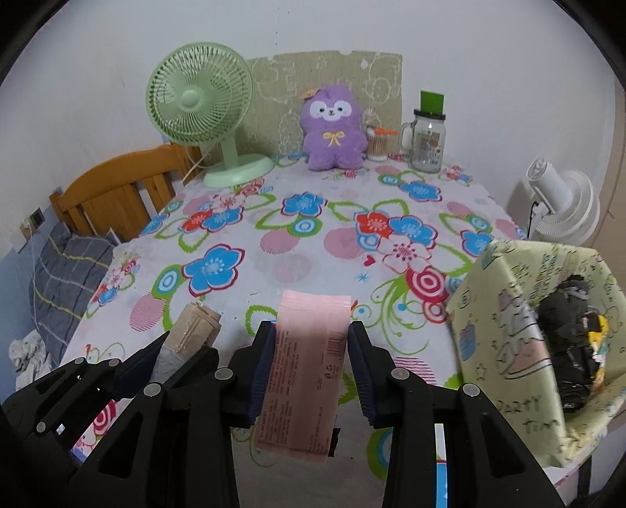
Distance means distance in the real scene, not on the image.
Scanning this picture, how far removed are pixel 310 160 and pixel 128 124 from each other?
24.77 inches

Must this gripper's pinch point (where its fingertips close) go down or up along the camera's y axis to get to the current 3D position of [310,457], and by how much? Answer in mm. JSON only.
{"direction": "down", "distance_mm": 52}

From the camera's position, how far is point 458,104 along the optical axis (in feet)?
1.446

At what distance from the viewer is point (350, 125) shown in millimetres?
443

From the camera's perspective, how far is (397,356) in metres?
0.189

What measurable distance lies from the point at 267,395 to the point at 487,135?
0.791m

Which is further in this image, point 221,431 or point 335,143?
point 335,143

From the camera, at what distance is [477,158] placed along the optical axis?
1.754 feet

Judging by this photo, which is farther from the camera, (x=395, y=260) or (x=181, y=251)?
(x=181, y=251)

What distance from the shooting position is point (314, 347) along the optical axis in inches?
4.54

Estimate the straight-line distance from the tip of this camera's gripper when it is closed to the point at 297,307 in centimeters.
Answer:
1.7

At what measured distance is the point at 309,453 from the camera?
0.088 meters

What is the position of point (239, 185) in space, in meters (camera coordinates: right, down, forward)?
(-0.153, -0.178, 0.480)

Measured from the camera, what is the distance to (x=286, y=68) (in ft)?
1.433

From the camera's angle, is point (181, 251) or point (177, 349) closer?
point (177, 349)

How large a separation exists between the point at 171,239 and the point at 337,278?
28.0 centimetres

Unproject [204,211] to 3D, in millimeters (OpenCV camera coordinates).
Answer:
(-197, -104, 407)

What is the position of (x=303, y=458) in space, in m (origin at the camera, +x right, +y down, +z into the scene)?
(-0.004, 0.089, 0.087)

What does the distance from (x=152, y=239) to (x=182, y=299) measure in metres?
0.190

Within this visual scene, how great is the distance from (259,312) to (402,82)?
0.612 meters

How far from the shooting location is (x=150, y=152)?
55.0cm

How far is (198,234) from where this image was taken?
353 mm

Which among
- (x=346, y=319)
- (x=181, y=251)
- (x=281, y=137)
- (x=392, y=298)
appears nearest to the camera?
(x=346, y=319)

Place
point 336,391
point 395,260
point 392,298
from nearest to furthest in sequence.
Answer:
1. point 336,391
2. point 392,298
3. point 395,260

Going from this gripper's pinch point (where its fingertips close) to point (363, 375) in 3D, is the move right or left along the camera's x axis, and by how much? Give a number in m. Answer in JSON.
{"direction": "right", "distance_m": 0.018}

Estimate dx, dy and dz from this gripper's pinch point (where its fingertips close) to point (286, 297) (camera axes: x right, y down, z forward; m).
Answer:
(-0.015, -0.020, 0.008)

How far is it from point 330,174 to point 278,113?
24.7 cm
